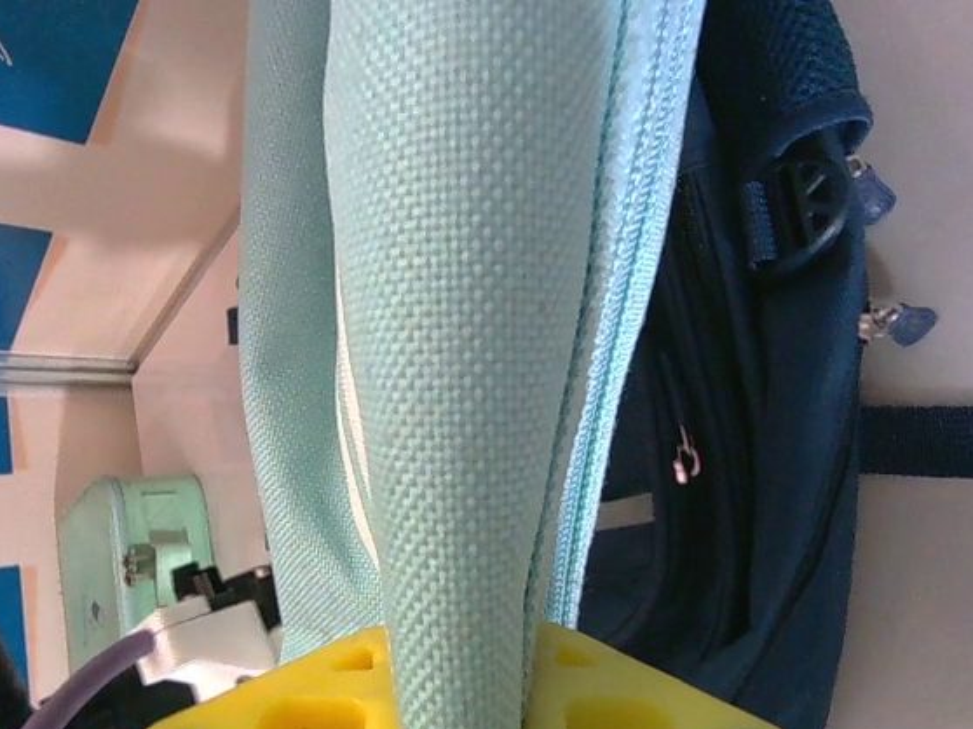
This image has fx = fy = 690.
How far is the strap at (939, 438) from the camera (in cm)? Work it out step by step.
Actual size ~ 2.3 cm
Edges: (939, 407), (939, 476)
Apparent size = 476 - 407 = 69 px
Distance from the camera = focal length * actual size / apparent size = 690 * 2.3 / 69 = 23.0 cm
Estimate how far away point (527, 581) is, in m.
0.063
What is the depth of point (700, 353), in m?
0.218
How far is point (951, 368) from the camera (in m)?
0.223
